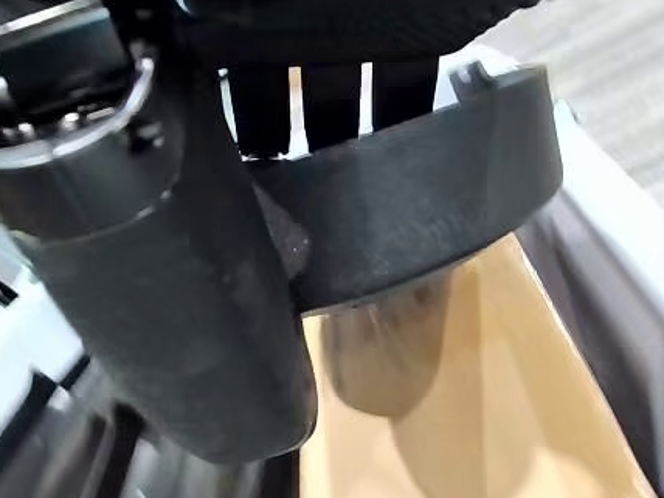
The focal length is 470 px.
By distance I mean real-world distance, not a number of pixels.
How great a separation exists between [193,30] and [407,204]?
45 millimetres

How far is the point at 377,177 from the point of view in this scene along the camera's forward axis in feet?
0.271

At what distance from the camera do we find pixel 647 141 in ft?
2.656

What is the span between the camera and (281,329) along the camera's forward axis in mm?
77

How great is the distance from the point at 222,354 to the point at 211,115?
0.035 meters

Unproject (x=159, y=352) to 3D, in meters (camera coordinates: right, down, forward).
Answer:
(-0.026, 0.015, 0.068)

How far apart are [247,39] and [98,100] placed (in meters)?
0.022

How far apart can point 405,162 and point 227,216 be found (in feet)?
0.116

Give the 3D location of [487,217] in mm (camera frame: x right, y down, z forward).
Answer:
(29, -6, 93)

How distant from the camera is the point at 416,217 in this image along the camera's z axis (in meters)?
0.086

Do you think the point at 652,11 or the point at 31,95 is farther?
the point at 652,11

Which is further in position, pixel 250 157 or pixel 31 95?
pixel 250 157

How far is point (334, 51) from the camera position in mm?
70

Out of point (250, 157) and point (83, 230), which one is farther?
point (250, 157)

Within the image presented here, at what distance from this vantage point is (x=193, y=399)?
0.072 m

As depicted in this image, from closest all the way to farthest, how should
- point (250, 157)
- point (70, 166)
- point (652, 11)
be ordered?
1. point (70, 166)
2. point (250, 157)
3. point (652, 11)

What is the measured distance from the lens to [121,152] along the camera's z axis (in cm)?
5.3

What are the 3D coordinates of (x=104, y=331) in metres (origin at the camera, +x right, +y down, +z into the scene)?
(-0.033, 0.012, 0.066)

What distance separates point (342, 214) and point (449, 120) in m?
0.027

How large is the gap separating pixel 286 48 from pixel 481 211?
0.048 metres

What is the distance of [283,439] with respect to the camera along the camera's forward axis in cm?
8.4

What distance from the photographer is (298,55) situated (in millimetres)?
68

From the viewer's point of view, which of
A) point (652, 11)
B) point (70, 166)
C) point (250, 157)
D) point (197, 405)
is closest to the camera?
point (70, 166)
